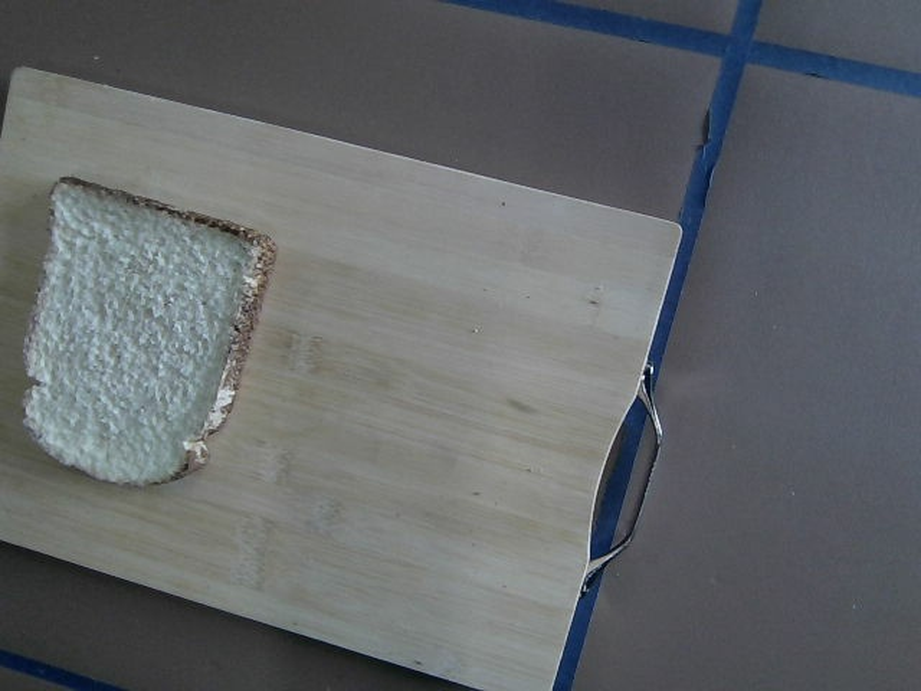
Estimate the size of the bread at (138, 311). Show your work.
True span ≈ 14.2 cm
Opposite edges: (93, 475), (168, 206)
Span in the image = sqrt((168 - 93)^2 + (475 - 206)^2) = 279 px
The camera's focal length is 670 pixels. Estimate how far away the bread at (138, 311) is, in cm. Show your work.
Distance from the camera = focal length * true span / span in the image = 670 * 14.2 / 279 = 34.1 cm
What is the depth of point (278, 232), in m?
0.328
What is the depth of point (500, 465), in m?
0.324
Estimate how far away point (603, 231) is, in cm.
31.0
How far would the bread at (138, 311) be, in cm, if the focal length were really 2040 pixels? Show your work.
Distance from the camera = focal length * true span / span in the image = 2040 * 14.2 / 279 = 103.8 cm
